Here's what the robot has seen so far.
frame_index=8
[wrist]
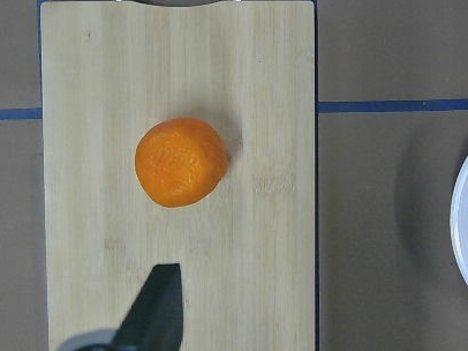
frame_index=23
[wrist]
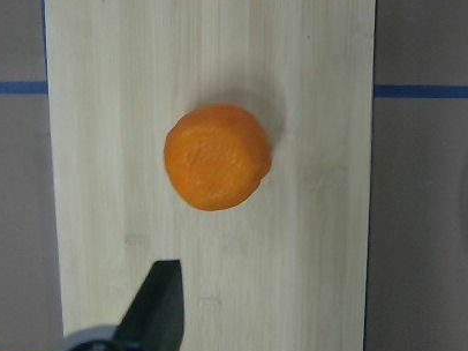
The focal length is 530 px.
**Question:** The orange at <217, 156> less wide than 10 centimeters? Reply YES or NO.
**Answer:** YES.

